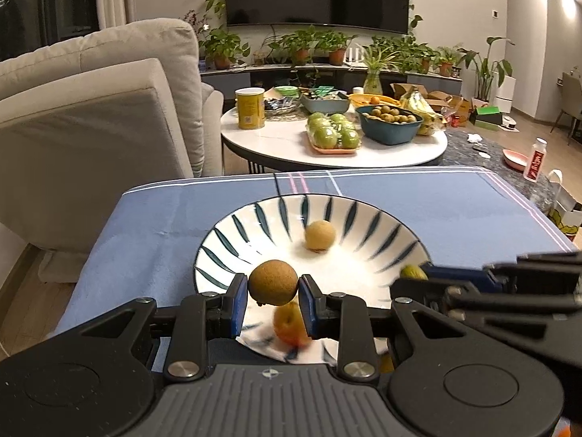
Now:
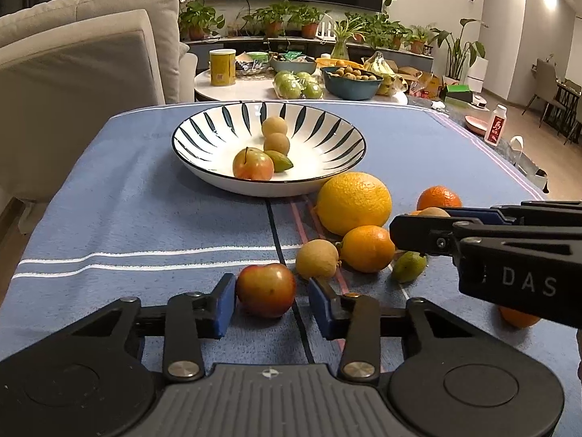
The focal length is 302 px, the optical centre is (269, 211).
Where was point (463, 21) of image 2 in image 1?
[489, 40]
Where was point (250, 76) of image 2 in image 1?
[280, 116]
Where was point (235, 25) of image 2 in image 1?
[261, 52]
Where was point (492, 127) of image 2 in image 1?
[532, 163]
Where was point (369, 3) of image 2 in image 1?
[395, 25]
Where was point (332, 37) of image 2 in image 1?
[361, 63]
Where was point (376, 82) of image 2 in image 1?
[417, 124]
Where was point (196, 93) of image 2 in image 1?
[223, 138]
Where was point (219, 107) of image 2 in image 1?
[251, 205]
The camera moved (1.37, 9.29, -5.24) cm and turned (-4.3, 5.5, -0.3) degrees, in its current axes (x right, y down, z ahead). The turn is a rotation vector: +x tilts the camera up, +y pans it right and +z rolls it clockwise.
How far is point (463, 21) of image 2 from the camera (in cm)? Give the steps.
Match in image 1: (489, 40)
Lens distortion: too large to triangulate
Depth ≈ 204.9 cm
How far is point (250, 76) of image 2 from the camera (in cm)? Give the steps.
Match in image 1: (280, 116)
Lens distortion: too large to triangulate
Depth ≈ 103.7 cm
